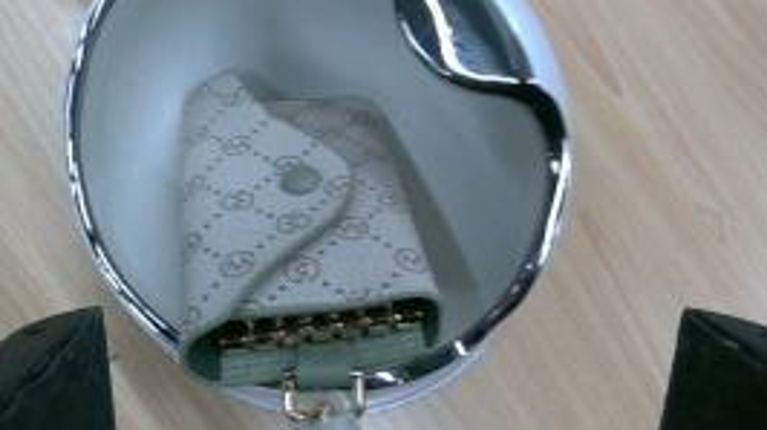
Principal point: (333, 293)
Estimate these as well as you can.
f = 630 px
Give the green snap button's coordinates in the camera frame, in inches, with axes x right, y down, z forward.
-0.3, -1.2, 6.5
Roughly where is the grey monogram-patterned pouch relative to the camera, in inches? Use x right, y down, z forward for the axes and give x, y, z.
-0.2, -0.1, 5.8
